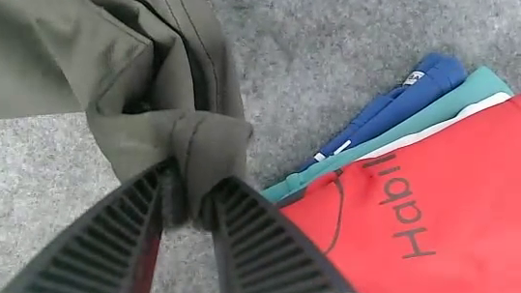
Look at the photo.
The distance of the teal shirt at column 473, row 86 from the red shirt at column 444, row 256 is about 4 inches.
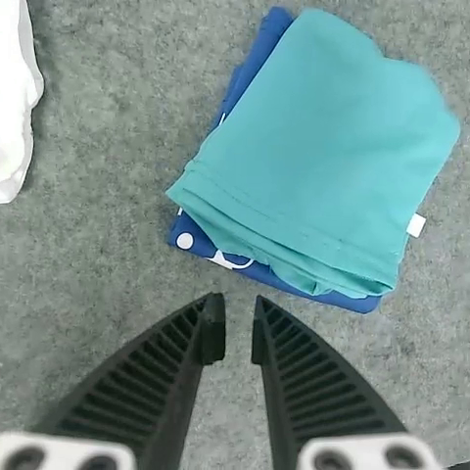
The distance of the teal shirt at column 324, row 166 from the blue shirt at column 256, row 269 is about 3 inches.
